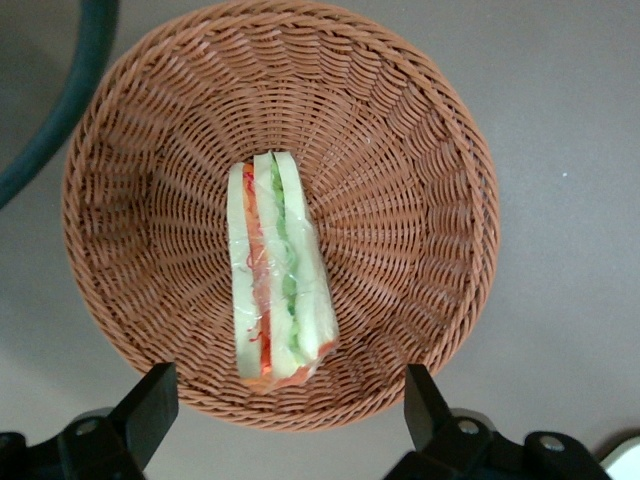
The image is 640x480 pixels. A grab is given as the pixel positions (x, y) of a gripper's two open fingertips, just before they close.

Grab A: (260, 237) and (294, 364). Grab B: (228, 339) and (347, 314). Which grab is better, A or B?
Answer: B

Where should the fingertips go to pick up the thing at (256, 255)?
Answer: [[218, 323], [343, 282]]

